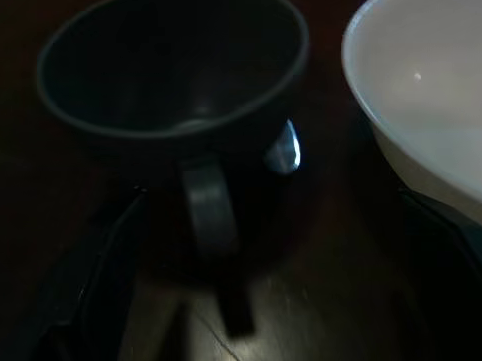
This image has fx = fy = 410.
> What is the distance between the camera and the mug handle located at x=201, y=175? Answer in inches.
4.2 in
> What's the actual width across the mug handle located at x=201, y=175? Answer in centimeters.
1.0 cm
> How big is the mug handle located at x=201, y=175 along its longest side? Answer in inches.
1.0 in
